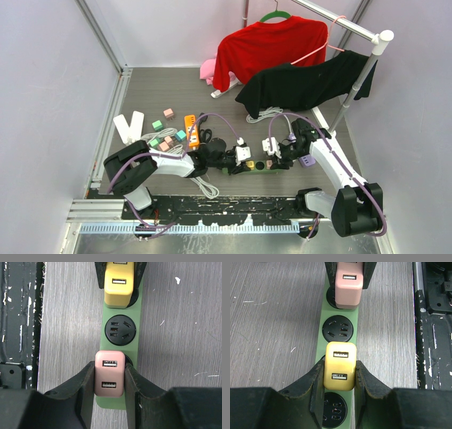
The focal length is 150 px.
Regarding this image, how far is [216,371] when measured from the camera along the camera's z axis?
0.739 feet

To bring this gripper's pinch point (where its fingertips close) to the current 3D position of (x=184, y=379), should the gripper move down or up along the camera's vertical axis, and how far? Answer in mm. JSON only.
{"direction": "down", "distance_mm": 32}

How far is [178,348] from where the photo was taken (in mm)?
222

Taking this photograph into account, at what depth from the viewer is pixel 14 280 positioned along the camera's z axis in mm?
213

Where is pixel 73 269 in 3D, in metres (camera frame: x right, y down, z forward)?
(-0.054, -0.108, 0.214)

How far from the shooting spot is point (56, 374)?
224mm

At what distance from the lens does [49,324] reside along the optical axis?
0.718ft

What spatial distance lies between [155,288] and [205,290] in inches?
2.92

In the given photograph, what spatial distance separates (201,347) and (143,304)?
109 millimetres

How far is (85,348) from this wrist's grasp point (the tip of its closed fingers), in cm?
8.2

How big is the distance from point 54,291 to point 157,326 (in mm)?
158

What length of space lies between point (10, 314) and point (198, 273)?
27.7cm

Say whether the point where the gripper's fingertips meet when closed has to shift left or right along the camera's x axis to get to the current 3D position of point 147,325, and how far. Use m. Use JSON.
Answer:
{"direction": "right", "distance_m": 0.055}

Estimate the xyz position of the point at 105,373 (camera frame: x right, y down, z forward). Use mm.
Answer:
(-4, 23, 125)

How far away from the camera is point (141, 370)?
0.224 metres

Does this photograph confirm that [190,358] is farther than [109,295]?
Yes

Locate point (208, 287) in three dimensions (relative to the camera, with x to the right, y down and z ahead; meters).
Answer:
(0.142, -0.084, 0.216)

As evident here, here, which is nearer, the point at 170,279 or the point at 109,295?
the point at 109,295

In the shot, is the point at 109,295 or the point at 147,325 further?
the point at 147,325

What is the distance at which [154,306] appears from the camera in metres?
0.218

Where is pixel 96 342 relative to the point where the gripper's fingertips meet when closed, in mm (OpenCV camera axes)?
(-19, -24, 72)

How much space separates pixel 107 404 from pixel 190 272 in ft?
0.701

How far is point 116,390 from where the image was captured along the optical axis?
0.412 feet

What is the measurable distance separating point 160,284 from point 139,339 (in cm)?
8.4

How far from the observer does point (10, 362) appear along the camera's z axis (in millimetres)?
220
